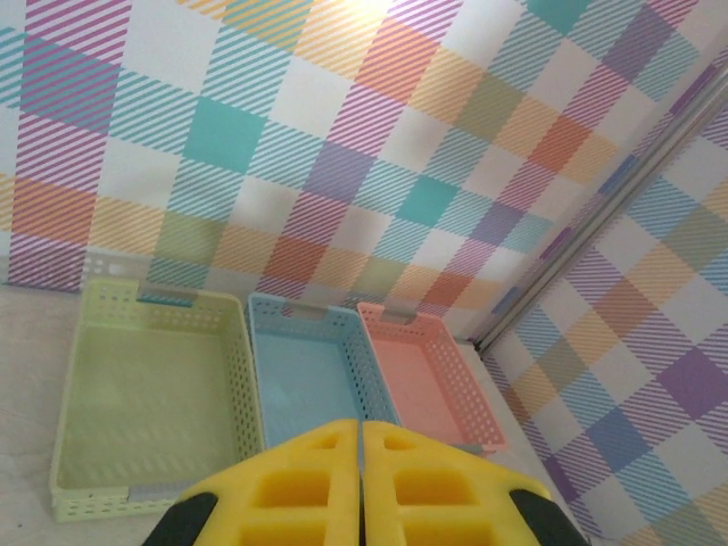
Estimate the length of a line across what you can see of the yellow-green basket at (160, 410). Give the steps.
True size ≈ 28.5 cm
Edge pixels: (148, 512), (181, 296)
Apparent size = sqrt((181 - 148)^2 + (512 - 296)^2) = 219 px
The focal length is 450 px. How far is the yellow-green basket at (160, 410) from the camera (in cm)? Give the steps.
Depth = focal length * true size / apparent size = 450 * 28.5 / 219 = 58.6 cm
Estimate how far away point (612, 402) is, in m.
0.84
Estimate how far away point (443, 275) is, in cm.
90.7
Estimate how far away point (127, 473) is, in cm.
50.3
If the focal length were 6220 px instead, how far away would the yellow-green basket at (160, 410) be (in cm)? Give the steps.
Depth = focal length * true size / apparent size = 6220 * 28.5 / 219 = 809.5 cm
